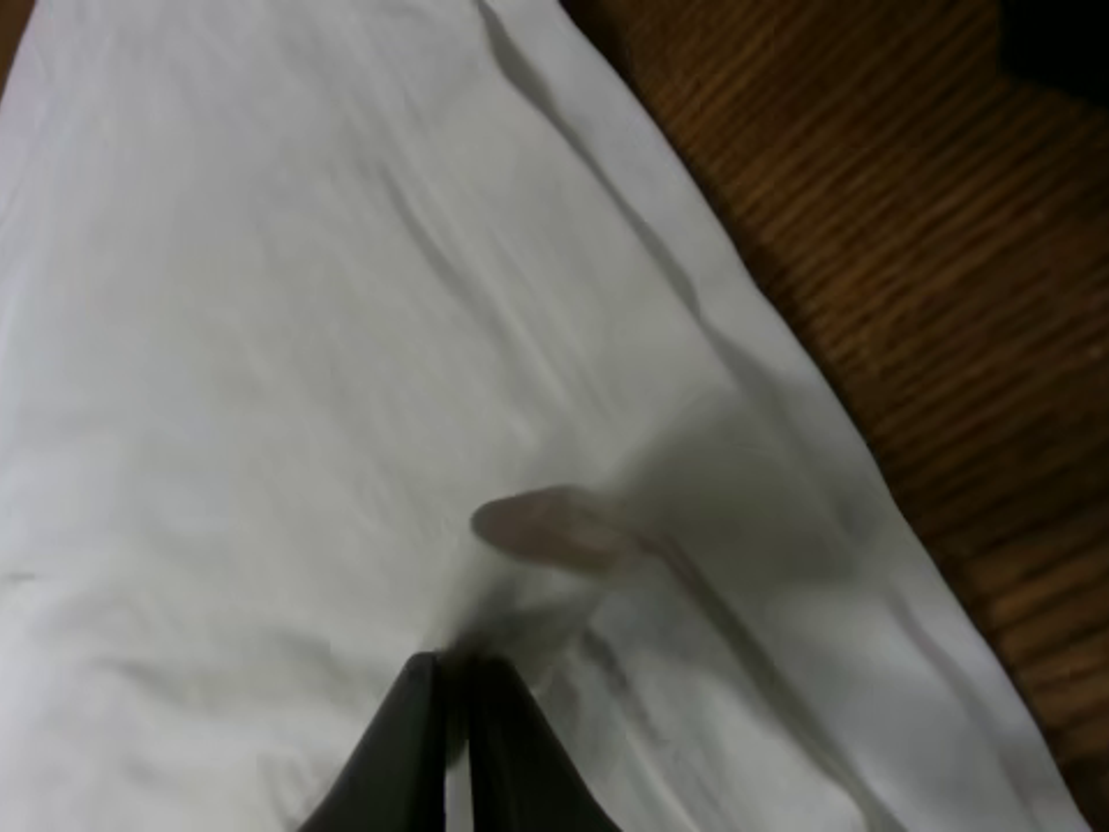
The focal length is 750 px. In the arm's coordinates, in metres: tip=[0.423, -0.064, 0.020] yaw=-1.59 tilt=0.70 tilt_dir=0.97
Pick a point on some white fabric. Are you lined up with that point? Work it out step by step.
White fabric: pixel (347, 299)
Spot straight below the gripper: (576, 624)
Offset right in the image: about -0.050 m
Offset up in the image: about 0.053 m
Image right, in the arm's axes = (cos(yaw), sin(yaw)) = (cos(-1.59), sin(-1.59)) = (-0.019, -1.000)
Image up, in the arm's axes = (-sin(yaw), cos(yaw)) = (1.000, -0.019)
Move = offset right * image right + offset up * image up = -0.050 * (-0.019, -1.000) + 0.053 * (1.000, -0.019) = (0.054, 0.049) m
Target = tip + move = (0.423, -0.064) + (0.054, 0.049) = (0.477, -0.015) m
Length of the move = sqrt(0.054^2 + 0.049^2) = 0.073 m
Lined up (within 0.02 m)? 0.073 >= 0.02, so no
